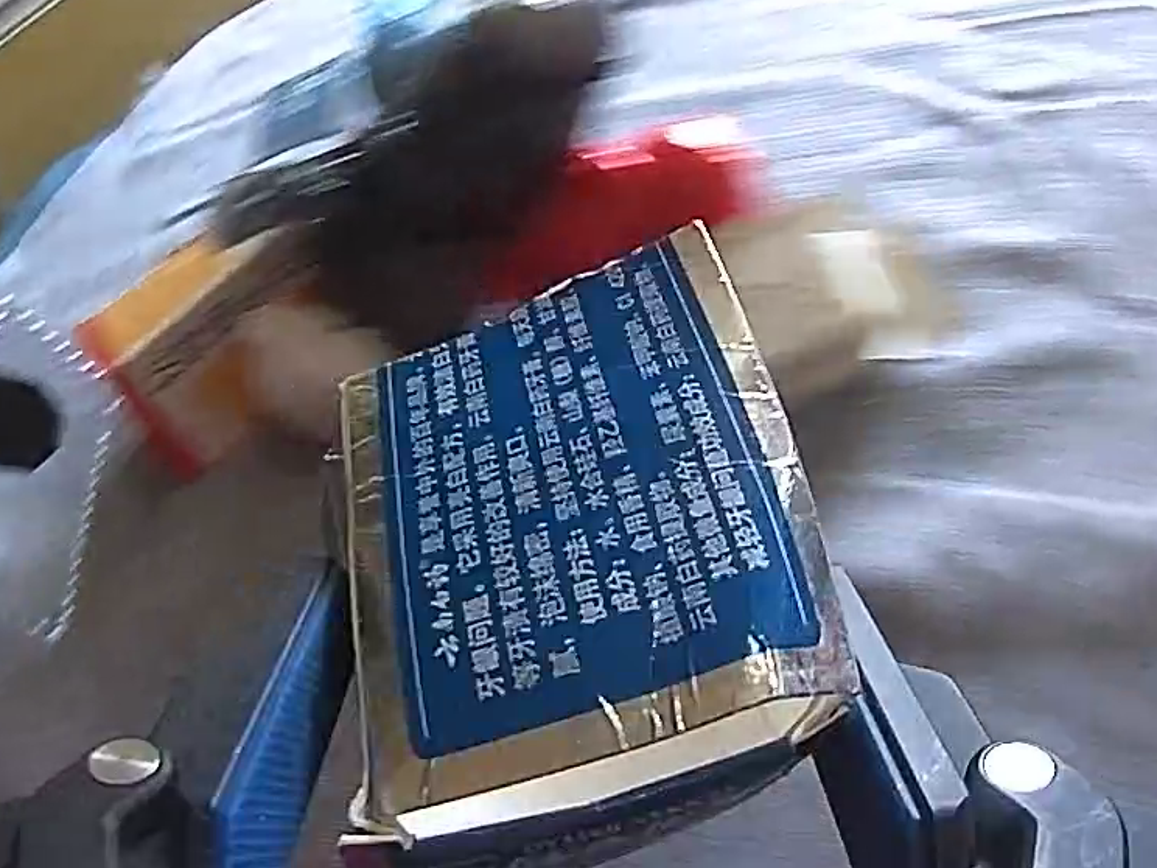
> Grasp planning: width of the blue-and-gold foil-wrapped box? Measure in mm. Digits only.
52
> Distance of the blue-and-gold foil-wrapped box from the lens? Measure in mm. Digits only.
92
